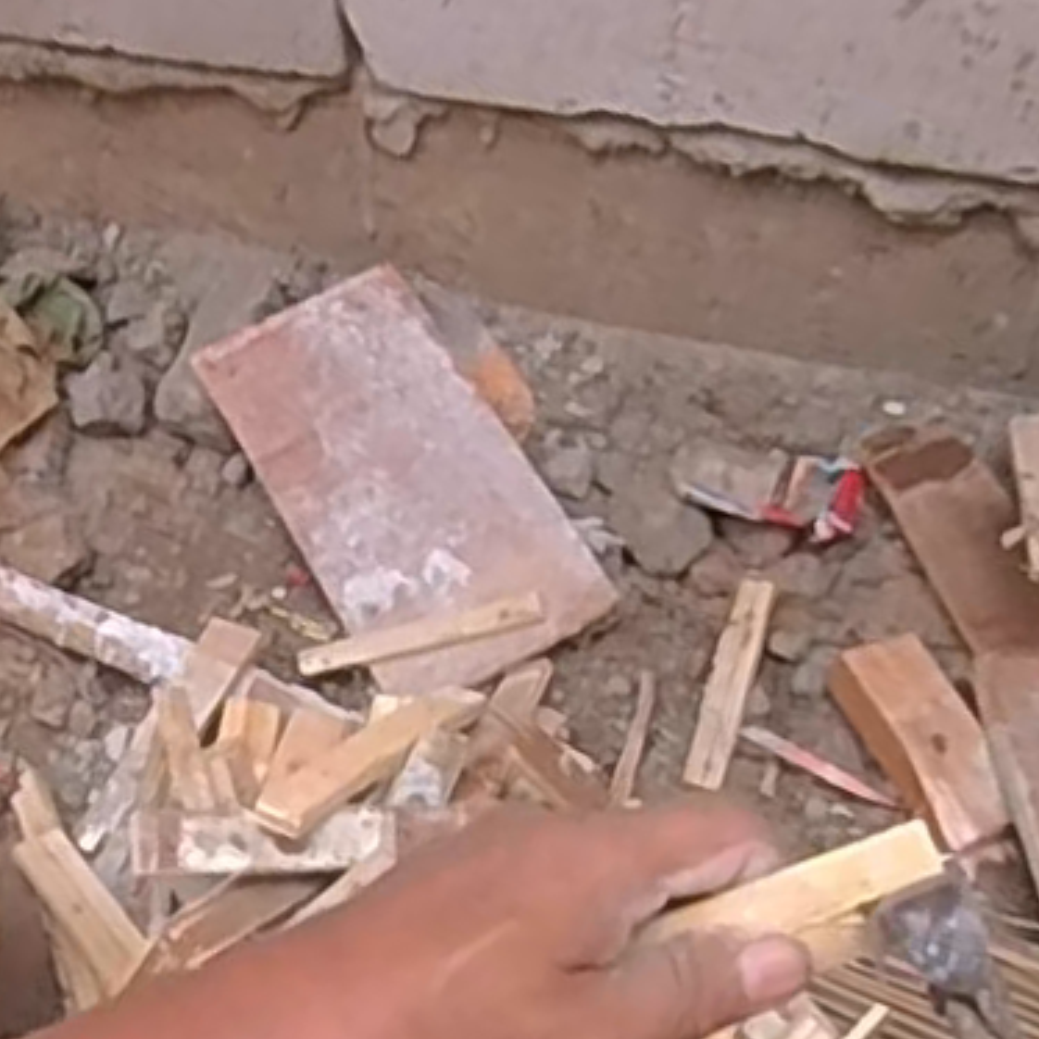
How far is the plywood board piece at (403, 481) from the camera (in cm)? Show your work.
Edges: (294, 305), (512, 668)
Real span ≈ 29.2 cm
Span in pixels = √((512 - 294)² + (668 - 305)²) = 423 px
Focal length ≈ 1550 px
Depth = focal length × real span / span in pixels = 1550 × 29.2 / 423 = 107.0 cm
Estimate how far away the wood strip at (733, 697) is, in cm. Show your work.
Edges: (760, 577), (698, 788)
Real span ≈ 14.3 cm
Span in pixels = √((760 - 698)² + (788 - 577)²) = 220 px
Depth = focal length × real span / span in pixels = 1550 × 14.3 / 220 = 100.8 cm
